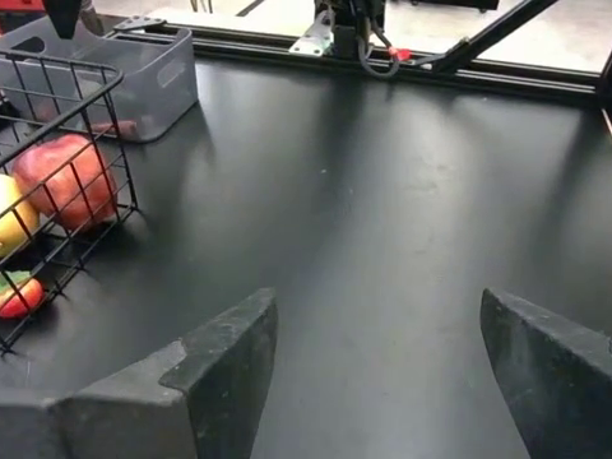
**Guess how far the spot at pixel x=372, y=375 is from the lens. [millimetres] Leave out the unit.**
272

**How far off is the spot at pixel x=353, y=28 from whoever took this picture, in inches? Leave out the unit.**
22.4

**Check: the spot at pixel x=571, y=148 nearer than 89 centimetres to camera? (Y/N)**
Y

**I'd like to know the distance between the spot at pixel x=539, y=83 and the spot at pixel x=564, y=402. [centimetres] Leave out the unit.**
59.7

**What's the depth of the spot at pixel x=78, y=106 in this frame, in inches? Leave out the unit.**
11.6

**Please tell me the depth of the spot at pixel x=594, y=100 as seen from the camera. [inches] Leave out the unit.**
20.4

